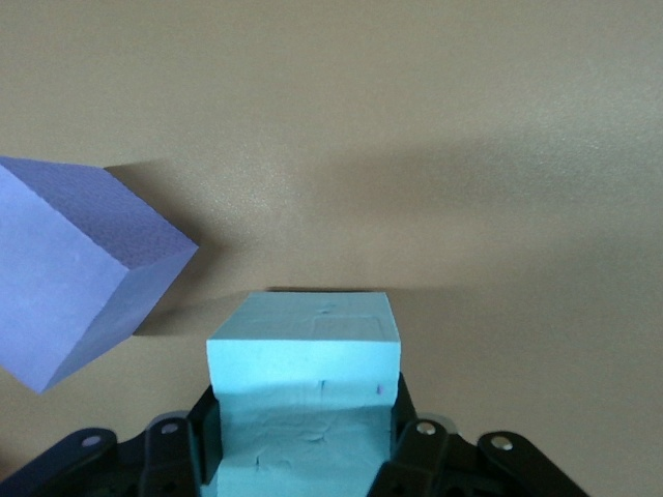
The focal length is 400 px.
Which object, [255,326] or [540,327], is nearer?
[255,326]

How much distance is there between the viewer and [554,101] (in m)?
0.173

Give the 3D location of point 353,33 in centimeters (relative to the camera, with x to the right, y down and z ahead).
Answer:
(0.8, -9.6, 17.4)

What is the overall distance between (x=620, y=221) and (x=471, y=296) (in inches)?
2.88

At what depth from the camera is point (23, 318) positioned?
5.50 inches

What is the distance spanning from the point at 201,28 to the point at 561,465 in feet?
0.880

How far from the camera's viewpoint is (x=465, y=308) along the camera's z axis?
0.617 ft

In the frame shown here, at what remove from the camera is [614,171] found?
0.175m

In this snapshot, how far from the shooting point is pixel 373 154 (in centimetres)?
18.1

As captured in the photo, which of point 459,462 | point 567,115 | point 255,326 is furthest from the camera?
point 567,115

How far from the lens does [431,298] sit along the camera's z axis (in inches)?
7.43

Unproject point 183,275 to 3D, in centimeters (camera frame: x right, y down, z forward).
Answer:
(-7.3, 1.1, 19.5)

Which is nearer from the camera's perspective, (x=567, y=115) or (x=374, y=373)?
(x=374, y=373)

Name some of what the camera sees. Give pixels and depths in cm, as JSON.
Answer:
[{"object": "purple block", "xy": [73, 281], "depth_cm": 13.7}]

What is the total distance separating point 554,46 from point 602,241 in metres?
0.088

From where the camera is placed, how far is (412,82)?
0.175 metres

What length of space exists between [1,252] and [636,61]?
0.257 meters

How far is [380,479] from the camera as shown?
0.282 feet
